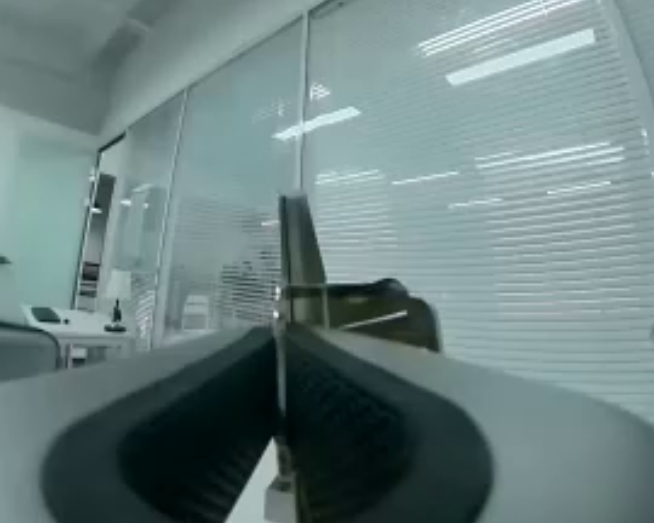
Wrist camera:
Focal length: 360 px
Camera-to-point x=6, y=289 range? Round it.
2.9 meters.

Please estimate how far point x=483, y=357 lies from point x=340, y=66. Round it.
1.1 meters.

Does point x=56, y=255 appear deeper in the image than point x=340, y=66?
Yep.

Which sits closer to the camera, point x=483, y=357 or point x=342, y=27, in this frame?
Point x=483, y=357.

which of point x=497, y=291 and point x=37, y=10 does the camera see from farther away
Point x=37, y=10.

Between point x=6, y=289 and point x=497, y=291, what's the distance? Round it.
4.0 meters.

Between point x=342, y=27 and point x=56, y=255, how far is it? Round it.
3.6 meters.

